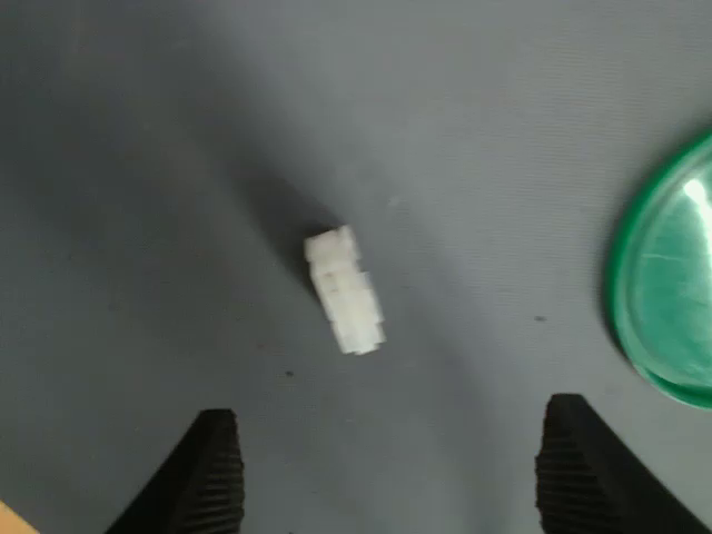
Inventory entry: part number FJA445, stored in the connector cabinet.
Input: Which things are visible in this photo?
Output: A small white plastic piece, part of a round green object, two black ridged gripper fingers and a small orange-tan corner are visible on a grey surface.
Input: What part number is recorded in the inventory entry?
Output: FJA445
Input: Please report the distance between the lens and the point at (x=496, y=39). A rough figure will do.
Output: 0.17 m
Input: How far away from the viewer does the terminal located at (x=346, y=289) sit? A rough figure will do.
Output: 0.17 m
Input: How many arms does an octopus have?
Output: Eight arms.
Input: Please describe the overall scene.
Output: The camera looks down at a grey surface marked by soft shadows and a few dark specks. A small white plastic piece lies near the centre, and a shiny, round green object is partly visible at the right. Two black ridged gripper fingers extend into view from the bottom.
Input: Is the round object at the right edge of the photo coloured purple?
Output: No, it is green.
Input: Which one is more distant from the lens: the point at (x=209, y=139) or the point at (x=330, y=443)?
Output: the point at (x=330, y=443)
